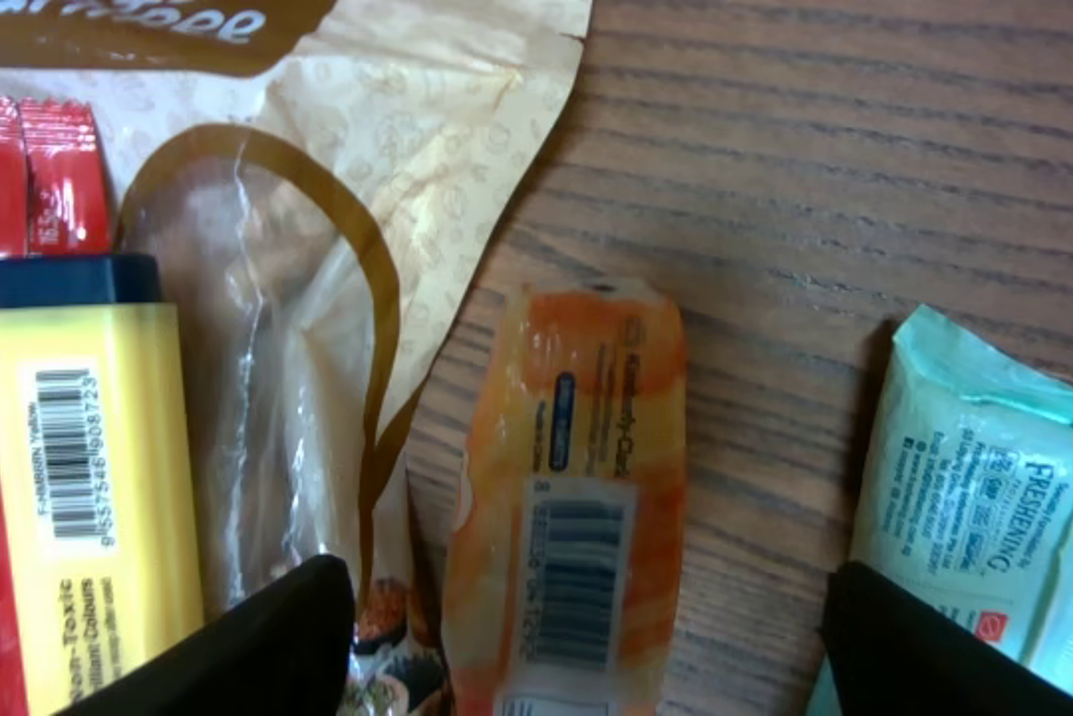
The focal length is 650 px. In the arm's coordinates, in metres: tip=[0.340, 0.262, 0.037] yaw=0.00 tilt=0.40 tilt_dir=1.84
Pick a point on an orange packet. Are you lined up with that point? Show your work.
Orange packet: at (567, 545)
Going straight down, the gripper lands at: (593, 592)
Offset right in the image ≈ -0.002 m
Offset up in the image ≈ 0.009 m
Image right, in the arm's axes = (cos(yaw), sin(yaw)) = (cos(0.00), sin(0.00)) = (1.000, 0.000)
Image up, in the arm's axes = (-sin(yaw), cos(yaw)) = (0.000, 1.000)
Move = offset right · image right + offset up · image up = -0.002 · (1.000, 0.000) + 0.009 · (0.000, 1.000) = (-0.002, 0.009) m
New position = tip + move = (0.340, 0.262) + (-0.002, 0.009) = (0.338, 0.271) m
Length of the move = √((-0.002)² + 0.009²) = 0.009 m
Lined up (within 0.02 m)? 0.009 < 0.02, so yes
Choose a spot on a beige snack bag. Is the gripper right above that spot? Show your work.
Beige snack bag: at (324, 140)
Going straight down, the gripper lands at: (593, 592)
Offset right in the image ≈ -0.047 m
Offset up in the image ≈ 0.070 m
Image right, in the arm's axes = (cos(yaw), sin(yaw)) = (cos(0.00), sin(0.00)) = (1.000, 0.000)
Image up, in the arm's axes = (-sin(yaw), cos(yaw)) = (0.000, 1.000)
Move = offset right · image right + offset up · image up = -0.047 · (1.000, 0.000) + 0.070 · (0.000, 1.000) = (-0.047, 0.070) m
New position = tip + move = (0.340, 0.262) + (-0.047, 0.070) = (0.293, 0.332) m
Length of the move = √((-0.047)² + 0.070²) = 0.084 m
Lined up (within 0.02 m)? 0.084 ≥ 0.02, so no
